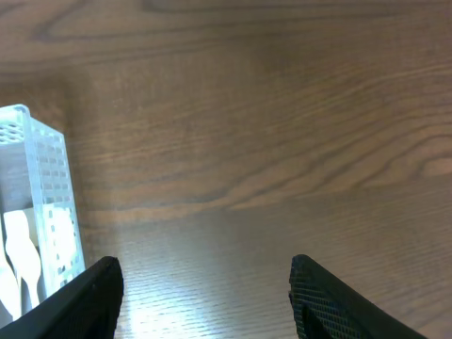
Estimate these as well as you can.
What movement along the gripper's own three axes takes its tips to the white spoon located at 6,283 (cm)?
22.0 cm left, 18.9 cm down, 18.2 cm forward
